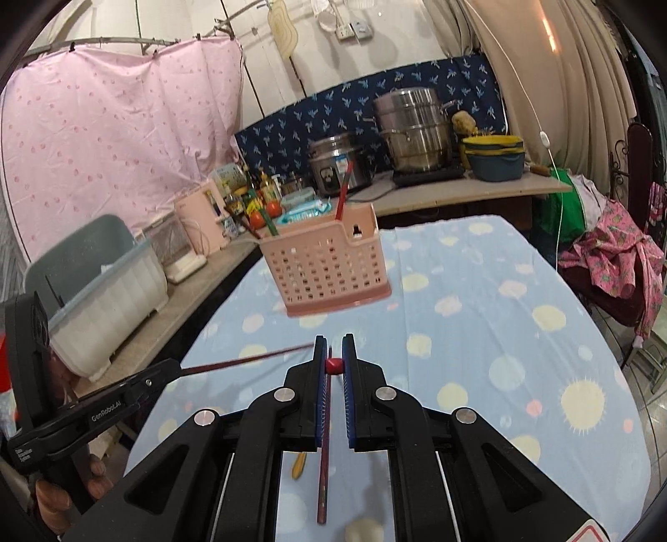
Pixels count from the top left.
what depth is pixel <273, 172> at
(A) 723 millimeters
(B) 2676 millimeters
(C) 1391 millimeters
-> C
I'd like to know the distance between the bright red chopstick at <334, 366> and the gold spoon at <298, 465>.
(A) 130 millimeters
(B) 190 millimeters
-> B
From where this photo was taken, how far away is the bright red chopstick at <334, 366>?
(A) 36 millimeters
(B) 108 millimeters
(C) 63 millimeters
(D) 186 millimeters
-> B
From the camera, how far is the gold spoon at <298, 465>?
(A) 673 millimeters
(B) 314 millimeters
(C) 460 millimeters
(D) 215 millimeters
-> D
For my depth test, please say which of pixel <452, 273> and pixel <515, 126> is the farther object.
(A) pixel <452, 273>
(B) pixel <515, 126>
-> B
